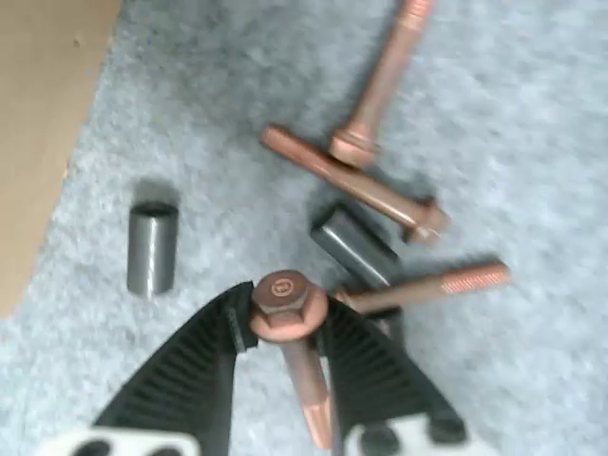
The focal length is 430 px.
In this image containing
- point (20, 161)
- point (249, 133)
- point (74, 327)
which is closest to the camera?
point (20, 161)

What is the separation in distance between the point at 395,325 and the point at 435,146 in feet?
0.24

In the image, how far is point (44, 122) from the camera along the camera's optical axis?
0.413ft

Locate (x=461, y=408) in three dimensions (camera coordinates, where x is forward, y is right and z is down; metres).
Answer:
(0.212, 0.078, 0.088)

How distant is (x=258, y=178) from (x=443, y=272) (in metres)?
0.09

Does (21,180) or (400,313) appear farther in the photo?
(400,313)

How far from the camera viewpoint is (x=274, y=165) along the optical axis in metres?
0.16

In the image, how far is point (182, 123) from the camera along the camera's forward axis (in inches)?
6.13

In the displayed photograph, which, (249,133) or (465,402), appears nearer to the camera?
(249,133)

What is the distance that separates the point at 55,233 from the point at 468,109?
0.545ft

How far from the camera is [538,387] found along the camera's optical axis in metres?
0.21

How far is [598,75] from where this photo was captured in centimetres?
15.0

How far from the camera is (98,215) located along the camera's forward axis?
17.0cm

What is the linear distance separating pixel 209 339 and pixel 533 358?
16.5 centimetres

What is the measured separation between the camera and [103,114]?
0.15 meters

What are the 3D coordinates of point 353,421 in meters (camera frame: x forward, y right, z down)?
(0.080, 0.009, 0.036)

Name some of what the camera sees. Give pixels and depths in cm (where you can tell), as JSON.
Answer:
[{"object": "copper bolt", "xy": [306, 385]}, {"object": "grey sleeve", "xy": [153, 247], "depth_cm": 15.8}, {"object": "black sleeve", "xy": [353, 245], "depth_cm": 16.0}]

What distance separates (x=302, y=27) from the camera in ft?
0.47
